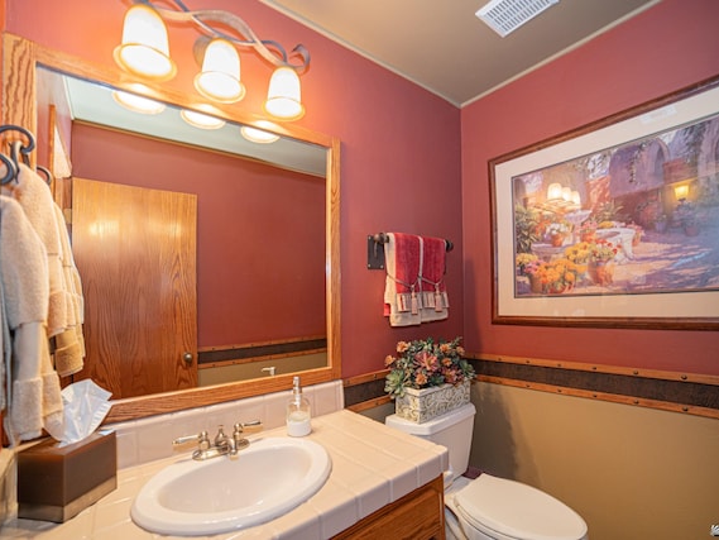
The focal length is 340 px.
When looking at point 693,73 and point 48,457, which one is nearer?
point 48,457

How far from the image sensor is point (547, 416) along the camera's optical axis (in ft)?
5.31

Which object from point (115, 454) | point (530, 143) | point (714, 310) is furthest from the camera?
point (530, 143)

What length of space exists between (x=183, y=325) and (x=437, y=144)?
1528mm

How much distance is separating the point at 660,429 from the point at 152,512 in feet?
5.58

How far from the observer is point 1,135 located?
0.78 metres

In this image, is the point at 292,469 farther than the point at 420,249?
No

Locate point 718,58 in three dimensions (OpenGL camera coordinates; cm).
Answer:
(126, 74, -123)

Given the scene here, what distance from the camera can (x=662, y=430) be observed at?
132cm

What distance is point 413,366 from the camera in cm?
148

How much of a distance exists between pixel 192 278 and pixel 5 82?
642 mm

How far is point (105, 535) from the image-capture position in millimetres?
662

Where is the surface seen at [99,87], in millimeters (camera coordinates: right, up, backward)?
(-736, 514, -958)

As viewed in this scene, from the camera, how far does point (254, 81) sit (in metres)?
1.22

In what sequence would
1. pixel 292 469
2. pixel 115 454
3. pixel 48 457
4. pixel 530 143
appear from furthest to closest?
1. pixel 530 143
2. pixel 292 469
3. pixel 115 454
4. pixel 48 457

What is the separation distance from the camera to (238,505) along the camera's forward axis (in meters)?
0.94

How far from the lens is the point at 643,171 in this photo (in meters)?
1.38

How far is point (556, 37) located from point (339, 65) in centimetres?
96

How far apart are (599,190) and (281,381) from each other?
1.53 m

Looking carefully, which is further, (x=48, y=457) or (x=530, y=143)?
(x=530, y=143)

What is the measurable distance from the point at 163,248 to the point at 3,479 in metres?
0.64

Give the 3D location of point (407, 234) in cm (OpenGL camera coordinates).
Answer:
(23, 17, -162)

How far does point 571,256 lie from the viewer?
5.16 feet
